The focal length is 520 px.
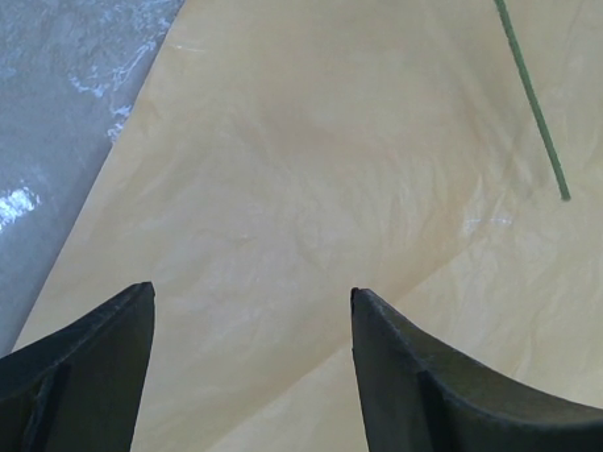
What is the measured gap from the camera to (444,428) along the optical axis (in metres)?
0.071

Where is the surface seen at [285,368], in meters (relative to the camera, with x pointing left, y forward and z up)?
(0.011, 0.336, -0.092)

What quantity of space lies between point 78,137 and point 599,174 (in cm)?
40.8

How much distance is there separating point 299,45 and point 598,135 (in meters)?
0.274

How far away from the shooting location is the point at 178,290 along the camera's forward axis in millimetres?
307

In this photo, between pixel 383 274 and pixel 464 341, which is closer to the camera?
pixel 383 274

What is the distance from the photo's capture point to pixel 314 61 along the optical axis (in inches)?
13.30

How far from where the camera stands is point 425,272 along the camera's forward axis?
1.240 feet

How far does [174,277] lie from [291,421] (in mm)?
124

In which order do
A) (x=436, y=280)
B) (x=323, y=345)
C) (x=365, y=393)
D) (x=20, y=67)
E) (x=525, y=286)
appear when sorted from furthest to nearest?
1. (x=525, y=286)
2. (x=436, y=280)
3. (x=323, y=345)
4. (x=20, y=67)
5. (x=365, y=393)

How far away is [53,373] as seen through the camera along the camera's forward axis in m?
0.082

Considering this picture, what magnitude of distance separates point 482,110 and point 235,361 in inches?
10.12

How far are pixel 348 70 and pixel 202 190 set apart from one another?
130 millimetres

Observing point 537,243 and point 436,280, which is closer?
point 436,280

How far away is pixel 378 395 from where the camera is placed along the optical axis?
4.42 inches

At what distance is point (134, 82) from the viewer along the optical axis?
0.985ft

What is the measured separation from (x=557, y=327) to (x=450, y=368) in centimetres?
38.7

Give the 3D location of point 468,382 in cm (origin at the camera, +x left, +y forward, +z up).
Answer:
(-2.6, 8.2, -2.5)

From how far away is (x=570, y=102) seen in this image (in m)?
0.422

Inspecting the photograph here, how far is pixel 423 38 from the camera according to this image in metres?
0.368

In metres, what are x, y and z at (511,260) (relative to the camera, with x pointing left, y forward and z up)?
(-0.164, 0.407, -0.027)

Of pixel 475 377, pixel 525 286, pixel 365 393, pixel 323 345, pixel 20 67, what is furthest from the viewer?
pixel 525 286

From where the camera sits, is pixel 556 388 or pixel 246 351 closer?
pixel 246 351
